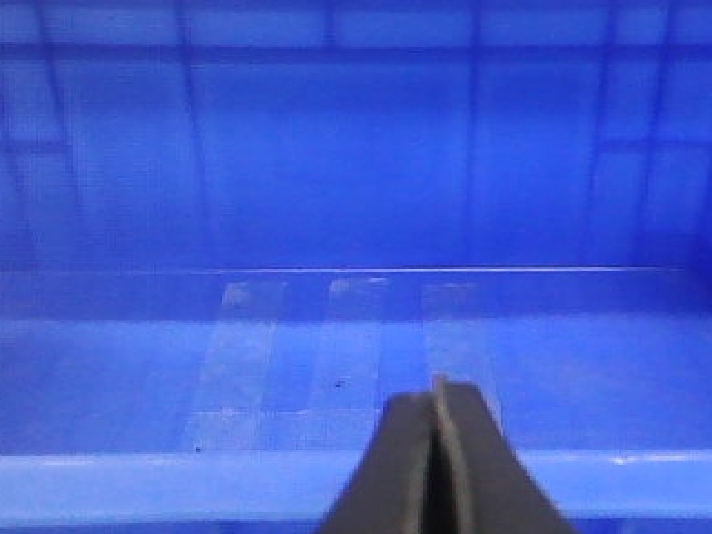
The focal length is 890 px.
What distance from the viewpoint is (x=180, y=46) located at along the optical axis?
1.357ft

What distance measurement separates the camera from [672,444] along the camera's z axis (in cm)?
36.1

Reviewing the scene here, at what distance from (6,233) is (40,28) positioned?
0.11 meters

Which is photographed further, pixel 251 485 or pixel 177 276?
pixel 177 276

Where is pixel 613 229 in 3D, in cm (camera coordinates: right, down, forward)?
(13.3, -1.9, 45.3)

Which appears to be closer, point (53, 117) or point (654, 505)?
point (654, 505)

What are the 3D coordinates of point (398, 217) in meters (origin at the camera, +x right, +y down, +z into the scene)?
(0.022, -0.026, 0.455)

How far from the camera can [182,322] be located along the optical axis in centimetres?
44.6

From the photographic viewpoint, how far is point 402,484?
9.0 cm

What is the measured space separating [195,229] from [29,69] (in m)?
0.11

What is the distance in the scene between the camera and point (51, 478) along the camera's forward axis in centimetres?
15.2

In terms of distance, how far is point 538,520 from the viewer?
0.270 ft

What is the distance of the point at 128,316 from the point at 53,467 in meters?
0.30

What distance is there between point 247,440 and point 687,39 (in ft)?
0.87

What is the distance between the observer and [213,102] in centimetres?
42.7

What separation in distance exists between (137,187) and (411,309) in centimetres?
15.0

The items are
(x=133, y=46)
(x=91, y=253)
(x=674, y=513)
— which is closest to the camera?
(x=674, y=513)

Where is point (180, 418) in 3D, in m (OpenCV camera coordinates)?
(-0.074, 0.064, 0.390)

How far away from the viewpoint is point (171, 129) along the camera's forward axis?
436mm

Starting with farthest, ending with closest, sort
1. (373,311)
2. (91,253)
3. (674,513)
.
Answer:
1. (91,253)
2. (373,311)
3. (674,513)

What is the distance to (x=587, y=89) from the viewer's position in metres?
0.41

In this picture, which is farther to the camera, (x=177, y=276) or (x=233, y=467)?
(x=177, y=276)
